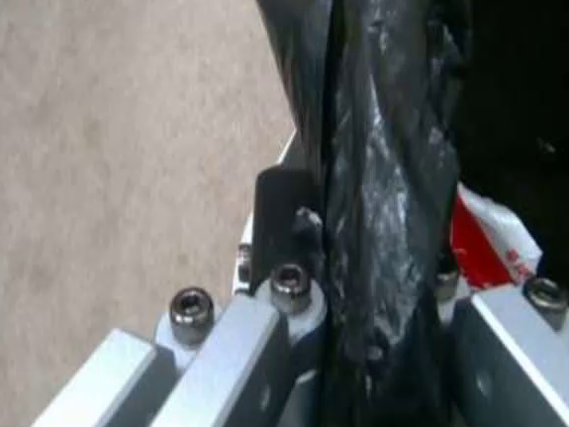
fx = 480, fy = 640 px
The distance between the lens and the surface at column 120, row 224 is 46 centimeters.
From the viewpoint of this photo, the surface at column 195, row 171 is 47 centimeters away.
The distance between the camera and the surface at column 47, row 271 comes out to 44 centimeters.
